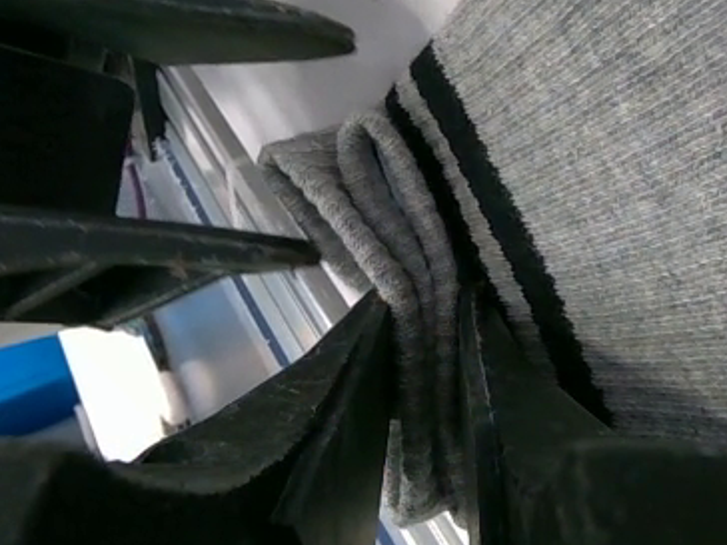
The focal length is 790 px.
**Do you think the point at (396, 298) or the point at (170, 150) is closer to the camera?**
Of the point at (396, 298) and the point at (170, 150), the camera is closer to the point at (396, 298).

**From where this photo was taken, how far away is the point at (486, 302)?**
The scene depth at the point at (486, 302) is 5.3 inches.

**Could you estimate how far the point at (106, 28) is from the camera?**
The z-distance from the camera to the point at (106, 28) is 6.1 inches.

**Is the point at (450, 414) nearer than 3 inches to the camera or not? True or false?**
false

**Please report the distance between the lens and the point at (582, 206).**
The range from the camera to the point at (582, 206) is 4.2 inches.

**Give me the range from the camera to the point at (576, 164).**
The distance between the lens and the point at (576, 164) is 4.1 inches.

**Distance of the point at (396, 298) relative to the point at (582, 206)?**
The straight-line distance between the point at (582, 206) and the point at (396, 298) is 1.7 inches.

